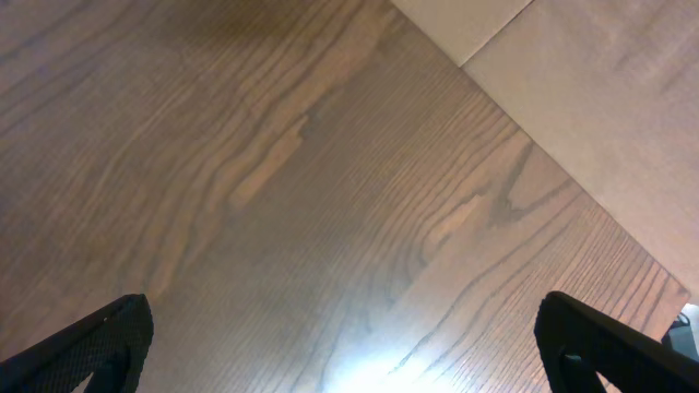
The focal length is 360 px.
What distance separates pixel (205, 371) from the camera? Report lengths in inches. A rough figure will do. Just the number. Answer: 13
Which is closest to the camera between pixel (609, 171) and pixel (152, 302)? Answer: pixel (152, 302)
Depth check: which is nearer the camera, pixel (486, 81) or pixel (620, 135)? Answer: pixel (620, 135)
